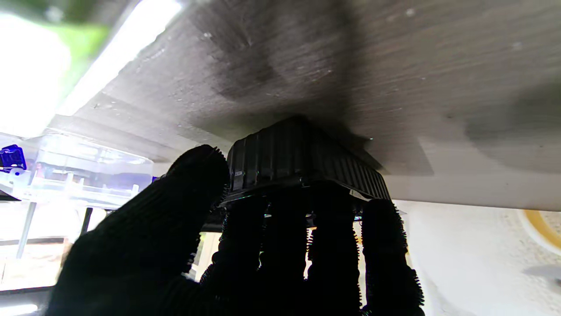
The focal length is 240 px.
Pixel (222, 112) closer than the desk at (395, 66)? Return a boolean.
False
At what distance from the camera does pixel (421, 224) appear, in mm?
302
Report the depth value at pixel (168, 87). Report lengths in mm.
98
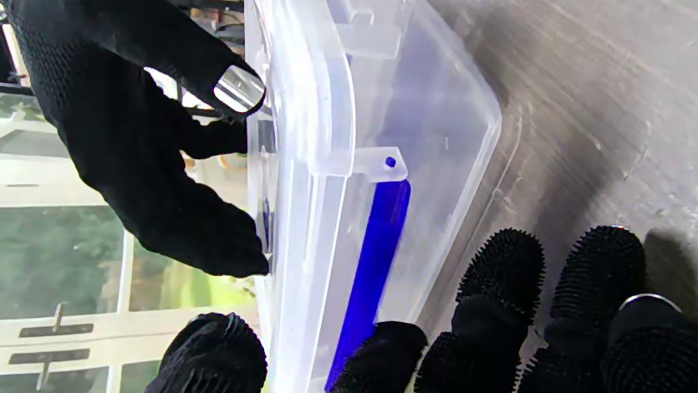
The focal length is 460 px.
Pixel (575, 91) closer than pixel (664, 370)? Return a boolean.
False
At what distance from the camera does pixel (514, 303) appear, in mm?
116
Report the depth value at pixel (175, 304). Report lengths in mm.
603
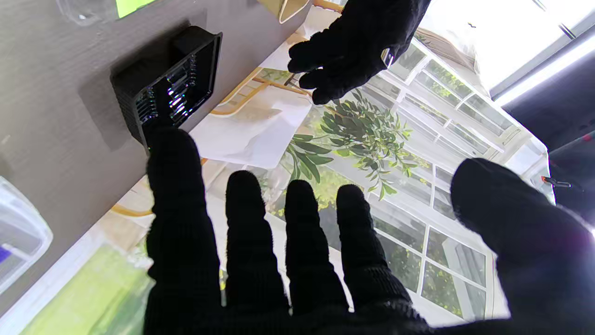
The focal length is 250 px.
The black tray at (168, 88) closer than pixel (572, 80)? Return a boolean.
True
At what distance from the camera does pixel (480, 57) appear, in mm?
1798
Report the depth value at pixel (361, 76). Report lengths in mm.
276
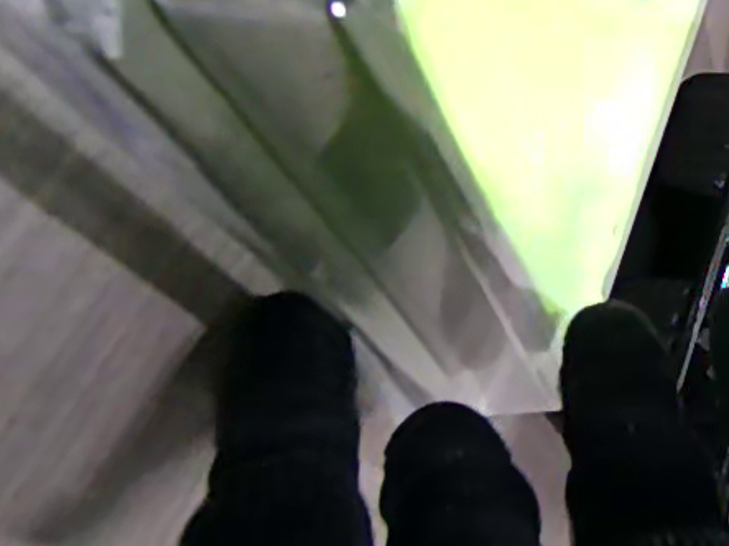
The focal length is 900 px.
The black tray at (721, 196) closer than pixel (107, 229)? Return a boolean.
False
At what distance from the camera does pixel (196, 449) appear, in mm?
155
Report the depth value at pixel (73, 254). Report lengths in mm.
129
